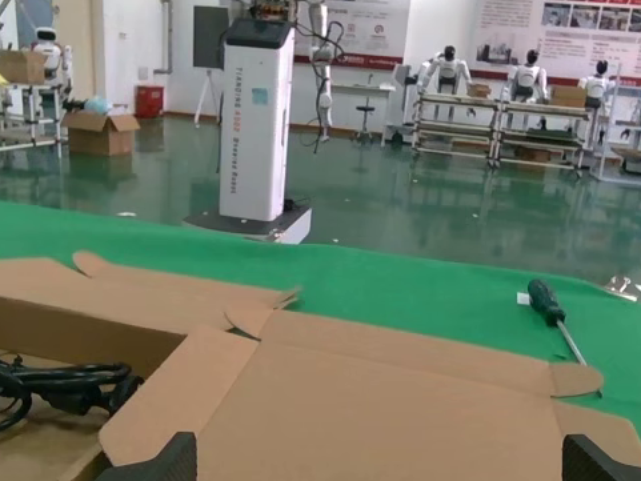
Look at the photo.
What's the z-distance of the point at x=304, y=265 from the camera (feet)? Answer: 2.5 ft
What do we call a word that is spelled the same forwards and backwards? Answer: A word that reads the same in both directions is called a palindrome.
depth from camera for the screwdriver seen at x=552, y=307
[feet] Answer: 2.1 ft
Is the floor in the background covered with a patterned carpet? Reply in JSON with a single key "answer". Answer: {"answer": "no"}
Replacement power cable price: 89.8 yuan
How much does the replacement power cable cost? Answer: 89.8 yuan
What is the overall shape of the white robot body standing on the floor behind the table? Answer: It is a tall, upright rectangular column.
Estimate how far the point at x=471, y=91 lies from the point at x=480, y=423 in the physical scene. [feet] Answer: 20.1 ft
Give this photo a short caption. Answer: Open cardboard box in a robotics workshop
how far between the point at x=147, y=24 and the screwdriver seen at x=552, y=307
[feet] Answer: 23.5 ft
